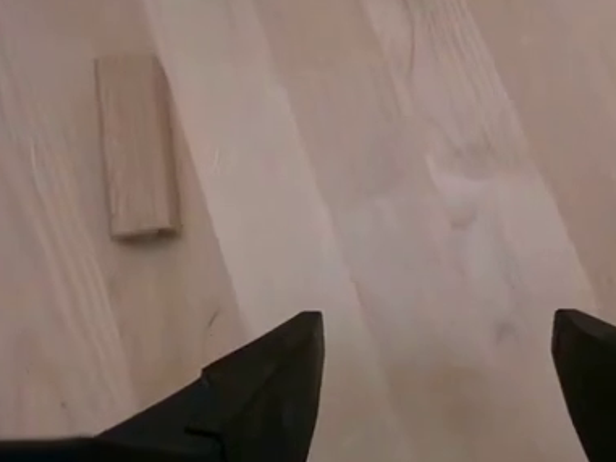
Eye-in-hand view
Question: camera to the spot at [354, 52] distance pls
Report lengths in inches. Round it. Number only.
Answer: 9

Question: How far into the scene is the spot at [233, 159], counting from the camera? Report lengths in inches. Round it. Number only.
Answer: 9

Question: How much distance lies between the spot at [448, 188] and the spot at [152, 33], point to point? Report lengths in inches. Round it. Number only.
Answer: 6

Question: Please report the distance between the lens and the spot at [152, 33]. Report lengths in inches. Round it. Number only.
Answer: 10

Question: What's the distance from my viewpoint to the spot at [91, 272]? Report lengths in inches. Round it. Number only.
Answer: 9

Question: What's the depth of the spot at [448, 188] in this frame? Report lengths in inches. Round it. Number only.
Answer: 9

Question: What's the camera depth reading for the spot at [198, 204]? Report lengths in inches. Round it. Number only.
Answer: 9

Question: What depth would a depth sensor at the camera report for the spot at [282, 154]? Report lengths in inches. Round it. Number only.
Answer: 9

